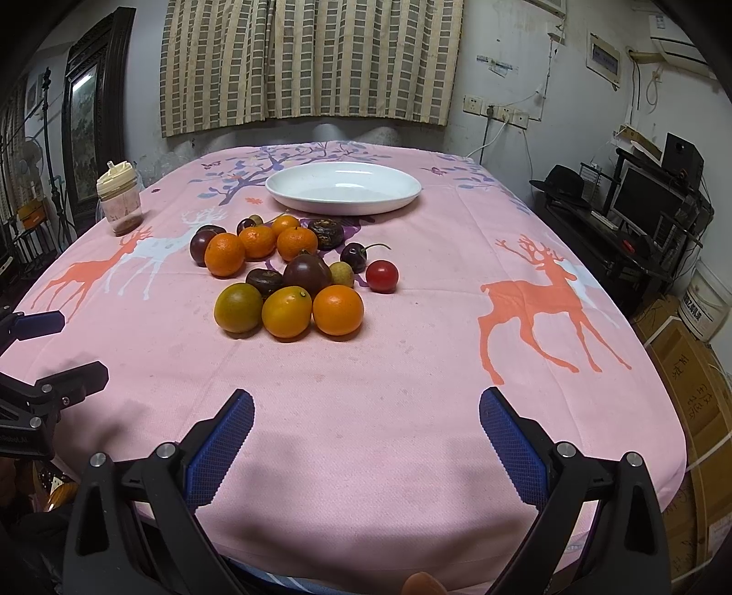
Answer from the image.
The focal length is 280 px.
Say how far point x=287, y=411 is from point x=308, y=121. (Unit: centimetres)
133.5 cm
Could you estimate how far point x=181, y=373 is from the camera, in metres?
0.168 m
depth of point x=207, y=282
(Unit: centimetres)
25.5 cm
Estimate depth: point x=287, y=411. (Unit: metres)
0.156 m
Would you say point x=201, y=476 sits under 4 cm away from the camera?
no
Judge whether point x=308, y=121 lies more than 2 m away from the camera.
no
